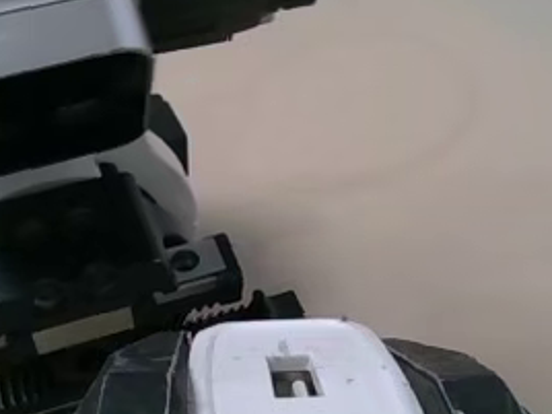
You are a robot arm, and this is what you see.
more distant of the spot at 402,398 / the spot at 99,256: The spot at 99,256
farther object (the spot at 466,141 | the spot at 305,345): The spot at 466,141
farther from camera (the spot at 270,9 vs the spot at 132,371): The spot at 270,9
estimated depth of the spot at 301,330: 8.8 centimetres
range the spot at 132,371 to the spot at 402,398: 2.6 centimetres
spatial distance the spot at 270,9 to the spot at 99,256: 5.4 centimetres
